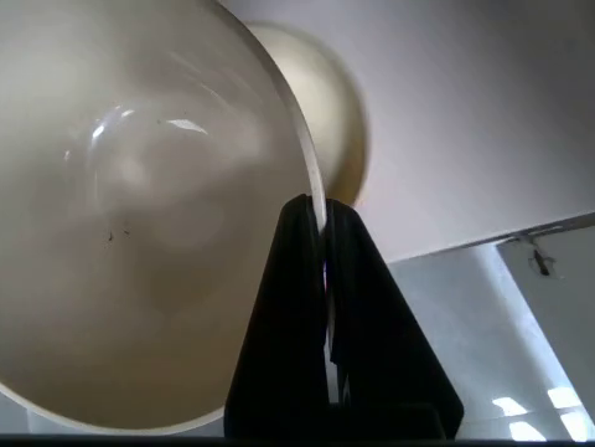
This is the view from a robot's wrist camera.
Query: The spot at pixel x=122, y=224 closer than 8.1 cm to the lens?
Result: No
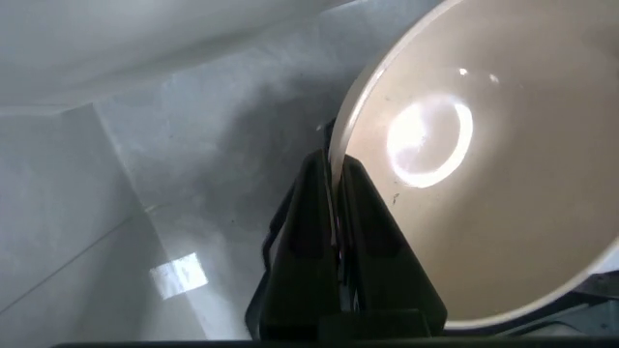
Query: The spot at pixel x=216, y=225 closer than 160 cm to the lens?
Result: Yes
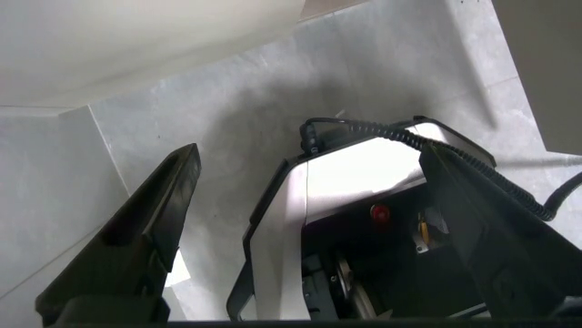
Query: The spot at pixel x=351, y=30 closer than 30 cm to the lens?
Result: No
